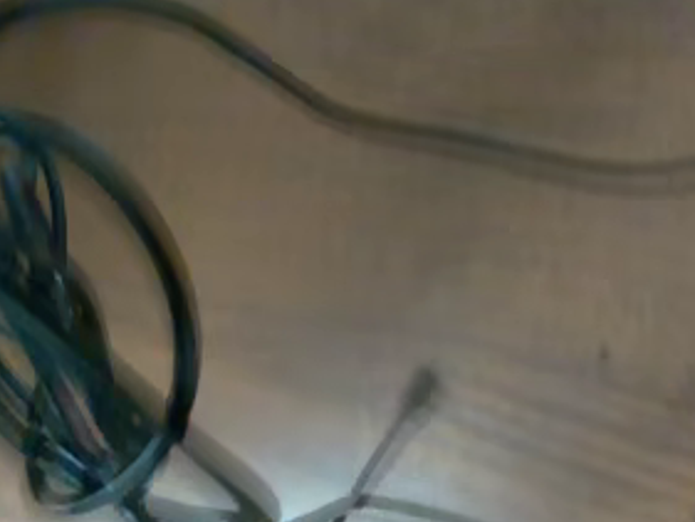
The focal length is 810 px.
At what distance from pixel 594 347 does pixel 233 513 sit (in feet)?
0.872

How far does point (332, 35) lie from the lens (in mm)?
507

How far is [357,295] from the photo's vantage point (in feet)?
1.512

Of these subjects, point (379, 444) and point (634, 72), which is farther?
point (379, 444)

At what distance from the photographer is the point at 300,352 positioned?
486 millimetres

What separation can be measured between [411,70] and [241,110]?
0.478 ft

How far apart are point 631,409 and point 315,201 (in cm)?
23.1

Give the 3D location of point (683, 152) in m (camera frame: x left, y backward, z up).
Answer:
(-0.144, -0.348, 0.046)

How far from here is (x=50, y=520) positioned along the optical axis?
2.151 ft

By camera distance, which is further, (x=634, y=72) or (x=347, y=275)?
(x=347, y=275)

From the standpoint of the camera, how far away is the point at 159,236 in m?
0.602

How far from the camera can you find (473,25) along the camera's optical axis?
1.422 feet

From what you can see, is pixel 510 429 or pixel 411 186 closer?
pixel 510 429

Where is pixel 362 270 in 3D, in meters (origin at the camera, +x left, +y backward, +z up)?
(-0.009, -0.461, -0.006)

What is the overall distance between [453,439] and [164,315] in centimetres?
26.6

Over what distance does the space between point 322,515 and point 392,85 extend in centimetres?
25.0

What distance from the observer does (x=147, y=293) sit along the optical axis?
602 mm

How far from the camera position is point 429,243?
1.417 feet

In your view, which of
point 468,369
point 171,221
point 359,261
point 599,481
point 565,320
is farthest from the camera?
point 171,221

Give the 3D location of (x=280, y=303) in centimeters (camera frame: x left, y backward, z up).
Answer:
(4.2, -50.4, -2.7)

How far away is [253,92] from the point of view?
550mm

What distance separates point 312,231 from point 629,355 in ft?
0.695

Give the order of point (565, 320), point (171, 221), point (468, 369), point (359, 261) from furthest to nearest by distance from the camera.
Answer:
point (171, 221), point (359, 261), point (468, 369), point (565, 320)
